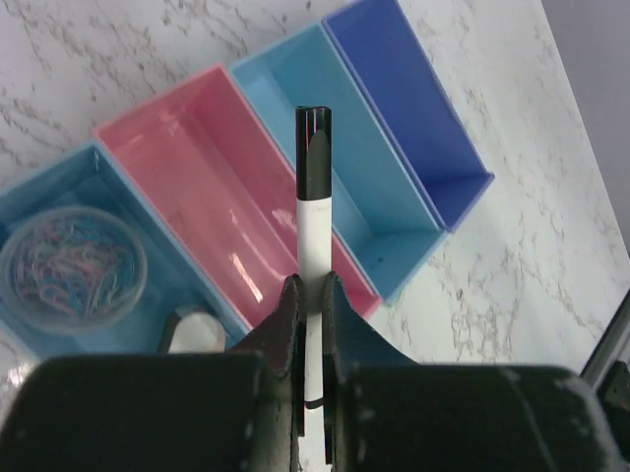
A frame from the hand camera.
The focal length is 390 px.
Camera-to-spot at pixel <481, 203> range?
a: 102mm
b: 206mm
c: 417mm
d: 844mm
c
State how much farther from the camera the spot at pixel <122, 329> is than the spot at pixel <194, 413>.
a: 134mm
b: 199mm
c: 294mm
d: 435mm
b
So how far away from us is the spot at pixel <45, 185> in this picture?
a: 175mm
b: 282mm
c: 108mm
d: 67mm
a
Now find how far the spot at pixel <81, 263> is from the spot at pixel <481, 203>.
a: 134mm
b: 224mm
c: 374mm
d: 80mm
c
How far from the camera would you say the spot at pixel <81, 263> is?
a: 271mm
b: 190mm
b
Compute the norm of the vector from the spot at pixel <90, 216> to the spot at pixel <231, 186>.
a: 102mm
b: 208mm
a
